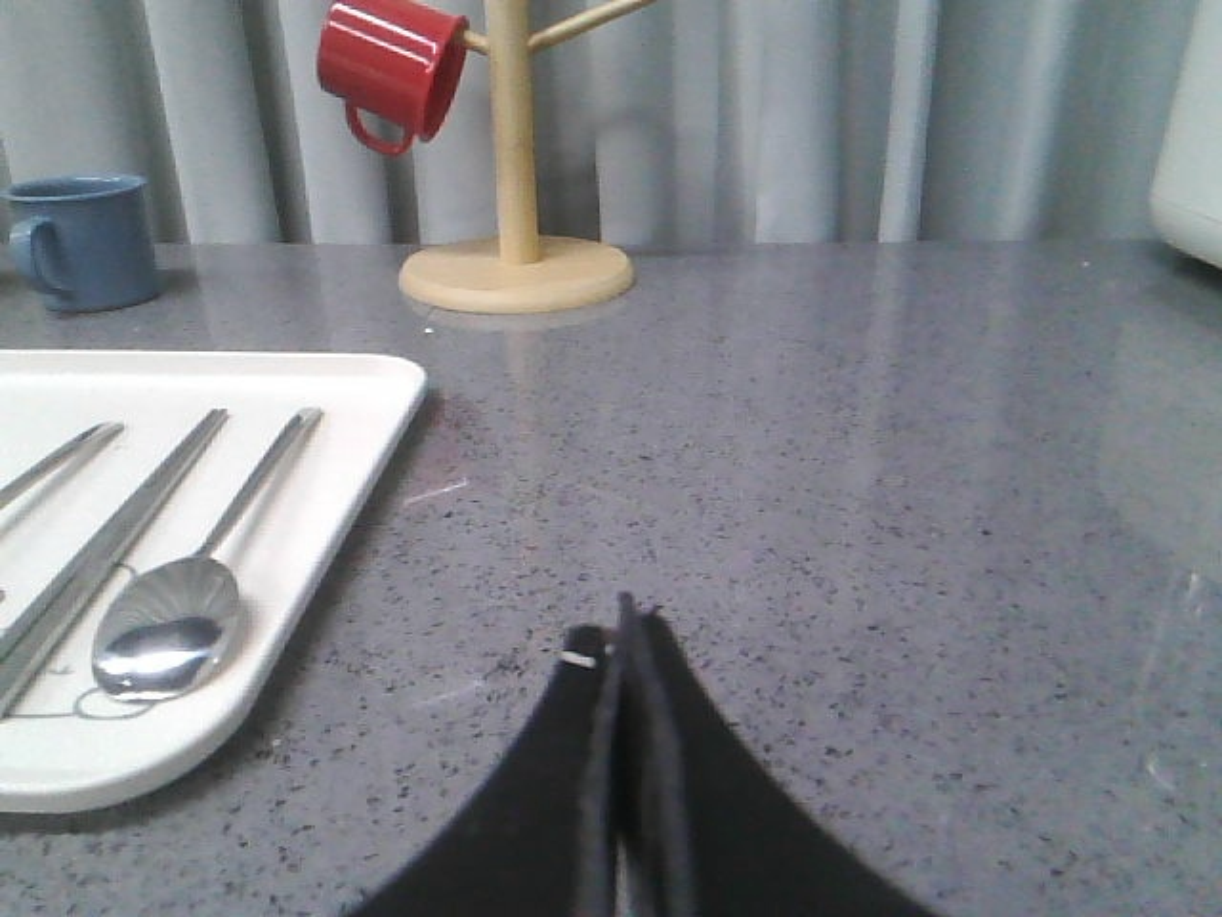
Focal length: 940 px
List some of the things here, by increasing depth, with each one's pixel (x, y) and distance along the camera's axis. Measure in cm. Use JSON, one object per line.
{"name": "metal spoon", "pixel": [172, 627], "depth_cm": 25.7}
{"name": "blue mug", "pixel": [84, 243], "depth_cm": 53.9}
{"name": "red mug", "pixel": [401, 62], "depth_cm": 53.9}
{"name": "wooden mug tree", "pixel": [516, 270], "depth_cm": 59.2}

